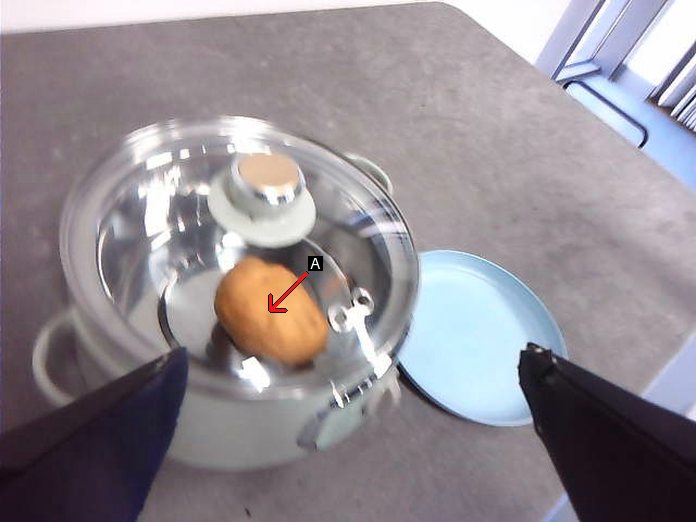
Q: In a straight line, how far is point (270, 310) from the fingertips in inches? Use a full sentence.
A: The distance separating point (270, 310) from the fingertips is 9.1 inches.
